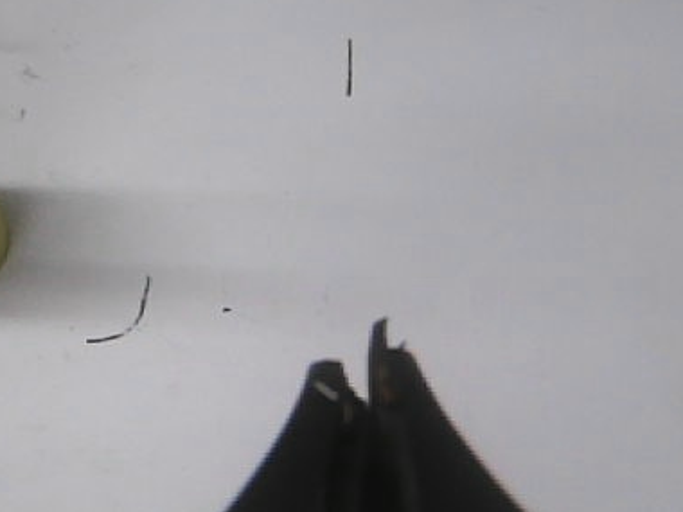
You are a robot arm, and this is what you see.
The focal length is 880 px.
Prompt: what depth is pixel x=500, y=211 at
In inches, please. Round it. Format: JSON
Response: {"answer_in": 16}

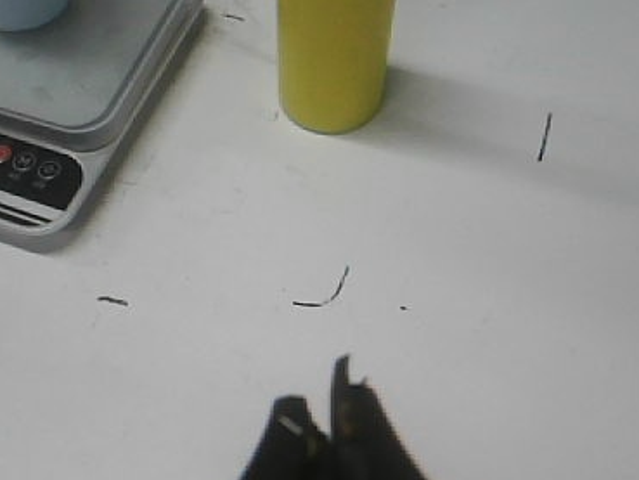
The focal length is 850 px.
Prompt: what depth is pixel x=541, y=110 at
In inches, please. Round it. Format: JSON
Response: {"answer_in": 20}

